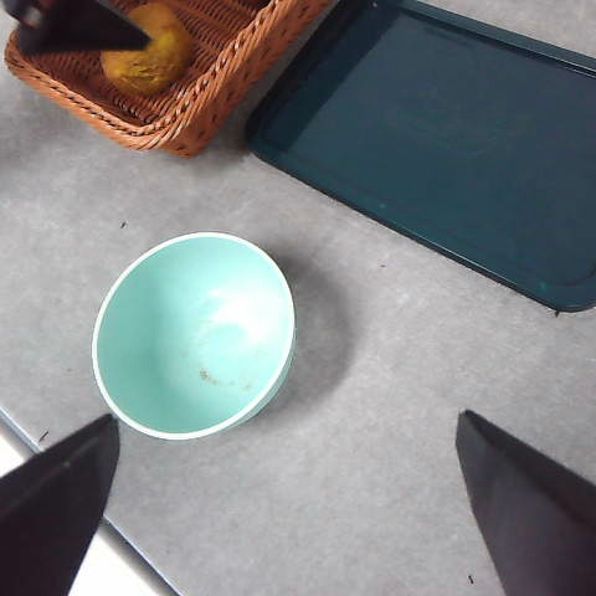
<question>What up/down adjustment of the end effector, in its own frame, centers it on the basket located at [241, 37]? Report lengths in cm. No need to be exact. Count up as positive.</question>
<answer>10</answer>
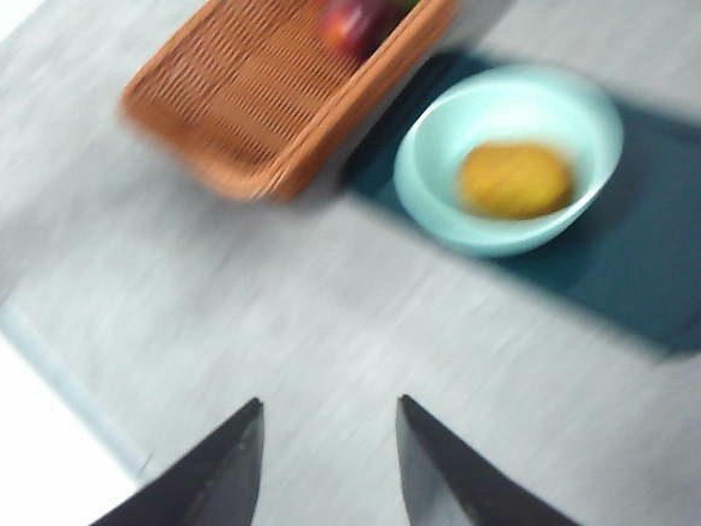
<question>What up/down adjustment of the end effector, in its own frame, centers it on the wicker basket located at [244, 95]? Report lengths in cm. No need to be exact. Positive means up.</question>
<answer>6</answer>
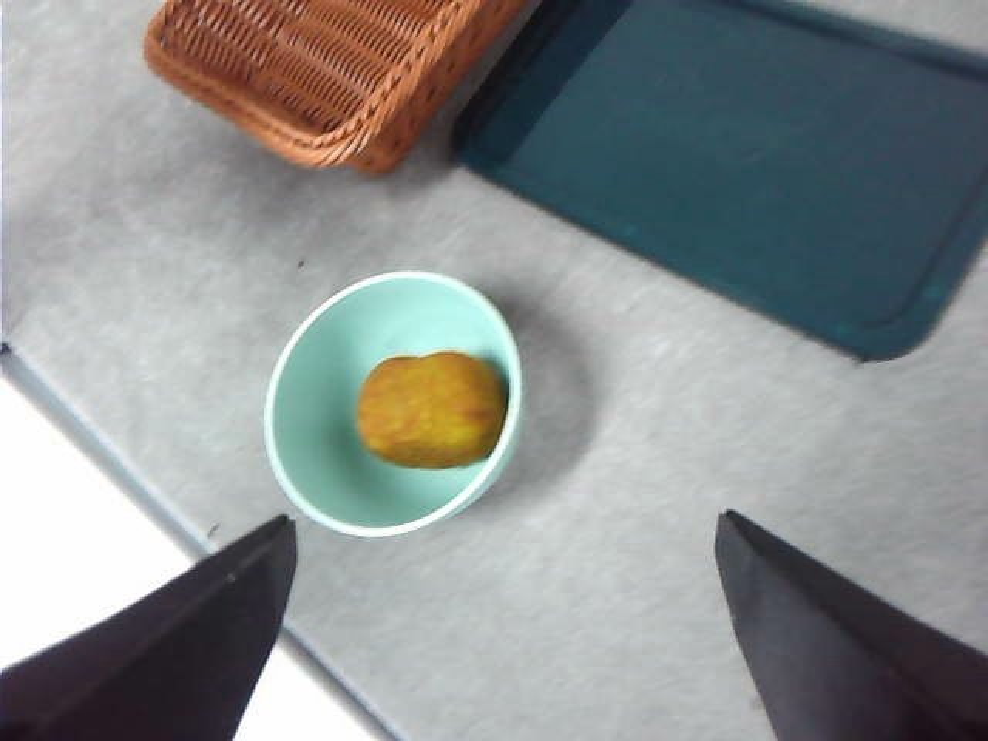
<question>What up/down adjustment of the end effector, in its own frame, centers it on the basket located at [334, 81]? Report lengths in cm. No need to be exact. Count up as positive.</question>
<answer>8</answer>
